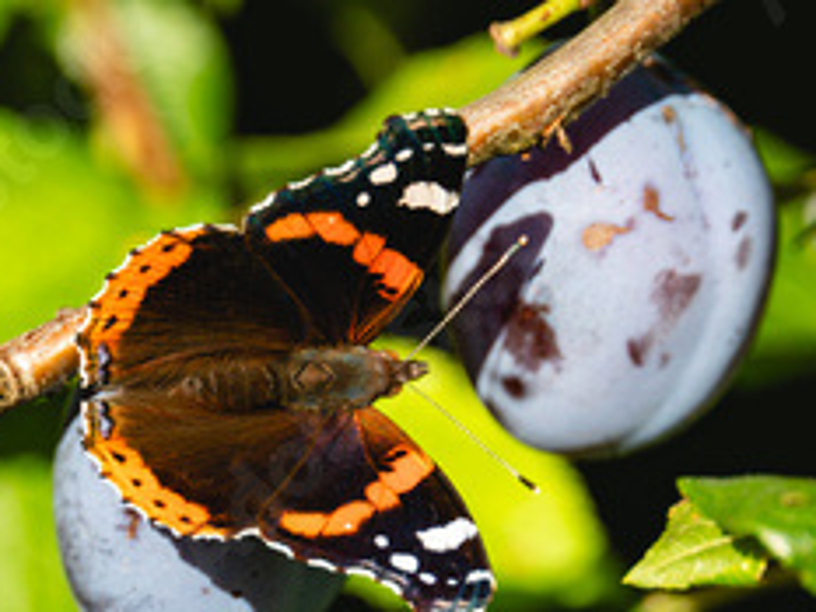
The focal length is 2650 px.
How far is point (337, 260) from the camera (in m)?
0.28
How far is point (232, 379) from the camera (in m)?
0.28
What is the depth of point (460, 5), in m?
0.39
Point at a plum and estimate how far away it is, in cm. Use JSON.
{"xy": [614, 267], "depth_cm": 26.9}
